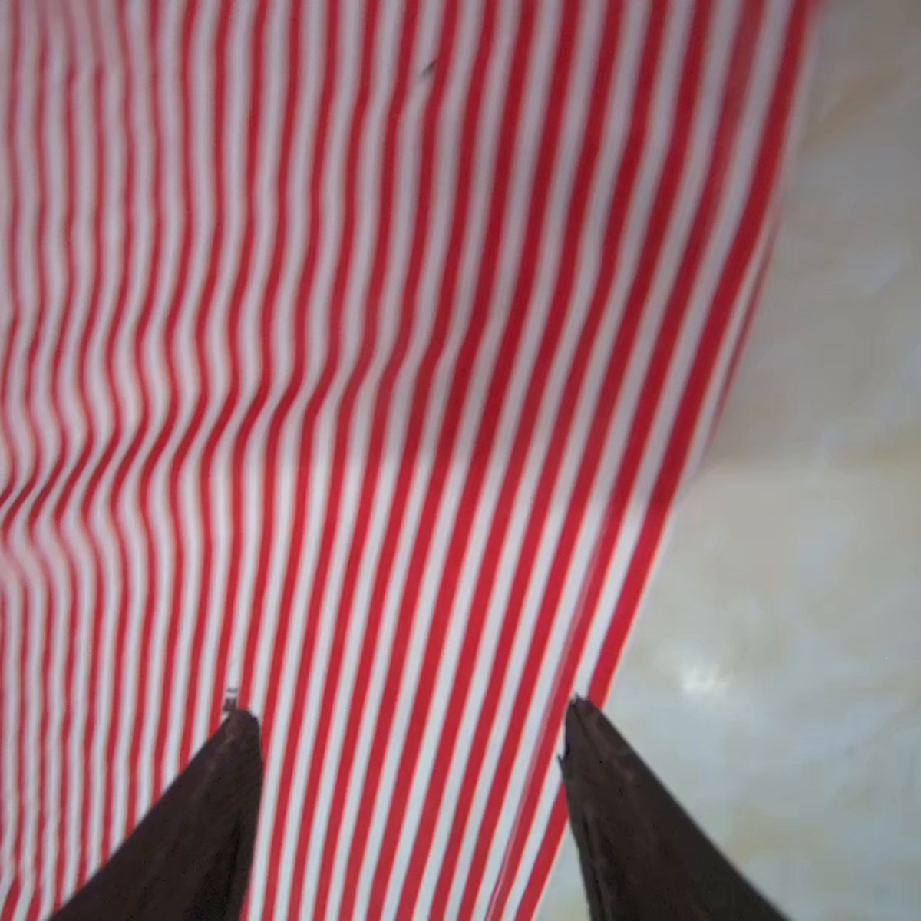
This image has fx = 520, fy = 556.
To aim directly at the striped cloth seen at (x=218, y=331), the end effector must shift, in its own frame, up.
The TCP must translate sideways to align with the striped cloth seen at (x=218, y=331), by 5.4 cm left.
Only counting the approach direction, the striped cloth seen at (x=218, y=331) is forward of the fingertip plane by 8.6 cm.
